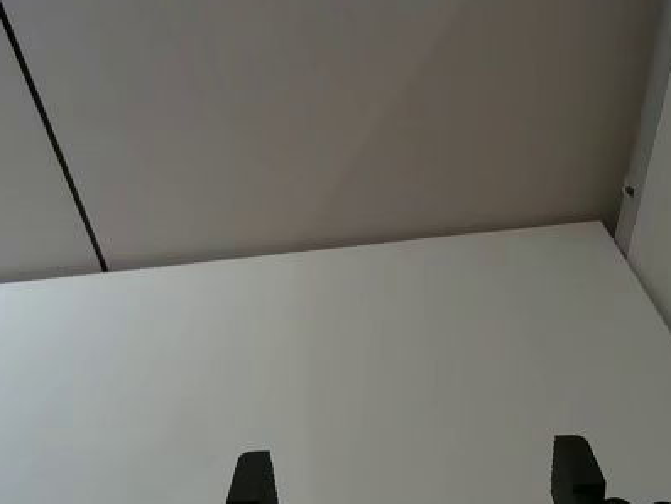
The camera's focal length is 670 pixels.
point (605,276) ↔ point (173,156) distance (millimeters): 339
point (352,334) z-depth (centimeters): 47.8
